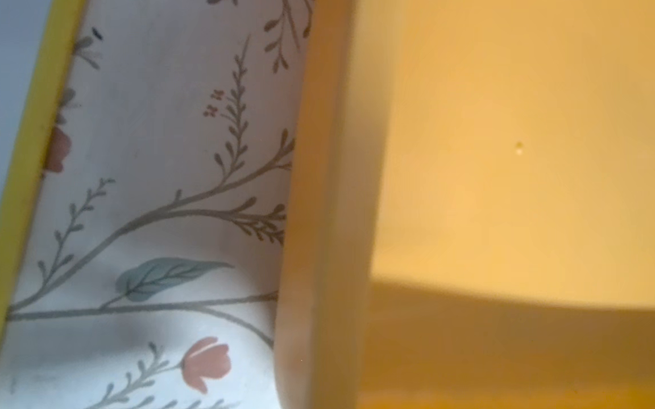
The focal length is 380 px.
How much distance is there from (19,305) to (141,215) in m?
0.036

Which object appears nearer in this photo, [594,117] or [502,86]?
[502,86]

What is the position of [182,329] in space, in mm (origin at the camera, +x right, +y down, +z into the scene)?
(-44, 36, 114)

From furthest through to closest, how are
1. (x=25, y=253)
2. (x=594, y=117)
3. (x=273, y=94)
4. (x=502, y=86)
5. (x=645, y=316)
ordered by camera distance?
(x=645, y=316) > (x=594, y=117) > (x=502, y=86) > (x=273, y=94) > (x=25, y=253)

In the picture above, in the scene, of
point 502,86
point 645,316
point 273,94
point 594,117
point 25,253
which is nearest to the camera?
point 25,253

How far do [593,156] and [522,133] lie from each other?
0.150ft

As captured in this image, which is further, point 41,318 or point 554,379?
point 554,379

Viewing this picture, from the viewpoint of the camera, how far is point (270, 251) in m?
0.125

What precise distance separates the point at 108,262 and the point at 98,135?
0.107ft

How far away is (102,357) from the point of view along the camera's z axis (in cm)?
10.6

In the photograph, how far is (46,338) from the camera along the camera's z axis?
10.1 centimetres

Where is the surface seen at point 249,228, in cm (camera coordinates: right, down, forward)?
(-2.5, 0.7, 12.1)

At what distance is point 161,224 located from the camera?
11.1 centimetres

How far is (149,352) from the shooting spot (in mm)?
111

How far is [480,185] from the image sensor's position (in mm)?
152

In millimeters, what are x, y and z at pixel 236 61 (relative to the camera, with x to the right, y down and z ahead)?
(-28, -40, 118)

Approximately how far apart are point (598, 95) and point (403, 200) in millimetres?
109

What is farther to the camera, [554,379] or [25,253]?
[554,379]

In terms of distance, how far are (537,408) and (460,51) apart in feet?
0.492

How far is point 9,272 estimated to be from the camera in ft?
0.315

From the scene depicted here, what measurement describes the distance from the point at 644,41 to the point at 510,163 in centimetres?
9.6

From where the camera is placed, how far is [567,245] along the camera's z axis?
0.174 meters

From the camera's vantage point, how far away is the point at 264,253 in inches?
4.88
